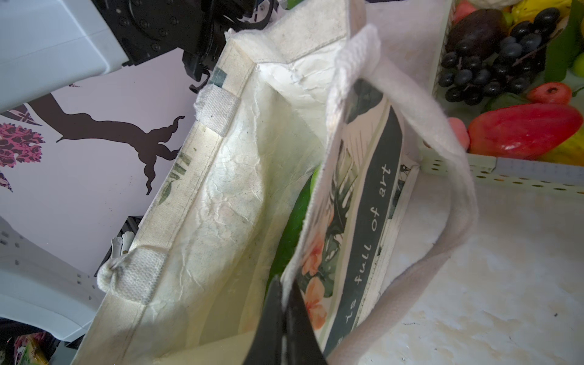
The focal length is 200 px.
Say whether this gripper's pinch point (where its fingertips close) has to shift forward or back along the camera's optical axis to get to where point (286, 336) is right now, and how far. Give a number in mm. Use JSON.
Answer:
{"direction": "back", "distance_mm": 28}

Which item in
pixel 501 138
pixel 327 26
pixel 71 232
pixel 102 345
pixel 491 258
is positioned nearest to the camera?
pixel 327 26

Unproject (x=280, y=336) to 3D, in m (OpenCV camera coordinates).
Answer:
(-0.001, 0.048, 0.064)

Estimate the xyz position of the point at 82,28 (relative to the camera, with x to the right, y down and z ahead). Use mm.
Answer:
(-147, -99, 148)

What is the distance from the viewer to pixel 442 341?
22.4cm

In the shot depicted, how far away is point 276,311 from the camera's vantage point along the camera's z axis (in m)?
0.072

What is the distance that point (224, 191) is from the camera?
0.210 metres

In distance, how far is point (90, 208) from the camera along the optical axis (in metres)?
0.546

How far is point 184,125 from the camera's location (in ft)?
2.130

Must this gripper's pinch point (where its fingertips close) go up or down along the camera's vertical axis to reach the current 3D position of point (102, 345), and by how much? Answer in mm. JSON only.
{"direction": "down", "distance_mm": 76}

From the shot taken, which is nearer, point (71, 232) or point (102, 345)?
point (102, 345)

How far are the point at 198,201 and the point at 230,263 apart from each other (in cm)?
7.1

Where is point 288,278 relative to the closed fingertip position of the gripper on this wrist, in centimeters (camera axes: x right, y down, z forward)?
(0.3, -1.2, -1.4)

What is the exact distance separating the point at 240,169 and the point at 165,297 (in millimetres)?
127

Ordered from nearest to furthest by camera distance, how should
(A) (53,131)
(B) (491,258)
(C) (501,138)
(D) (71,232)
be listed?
(C) (501,138), (B) (491,258), (A) (53,131), (D) (71,232)

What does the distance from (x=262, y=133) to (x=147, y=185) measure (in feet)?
1.923

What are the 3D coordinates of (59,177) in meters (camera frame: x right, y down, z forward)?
(-0.531, 0.009, 0.481)

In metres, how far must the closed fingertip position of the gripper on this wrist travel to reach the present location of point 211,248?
0.131

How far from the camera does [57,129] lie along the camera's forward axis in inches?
17.80

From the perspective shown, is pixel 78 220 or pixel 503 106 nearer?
pixel 503 106

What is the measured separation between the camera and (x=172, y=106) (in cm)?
60.5

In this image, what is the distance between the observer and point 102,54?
16.0 cm

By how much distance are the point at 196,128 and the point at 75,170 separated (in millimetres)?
526

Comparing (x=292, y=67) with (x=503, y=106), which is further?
(x=503, y=106)

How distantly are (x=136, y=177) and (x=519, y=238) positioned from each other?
791mm

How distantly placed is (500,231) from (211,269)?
31.9 centimetres

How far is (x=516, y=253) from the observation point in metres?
0.219
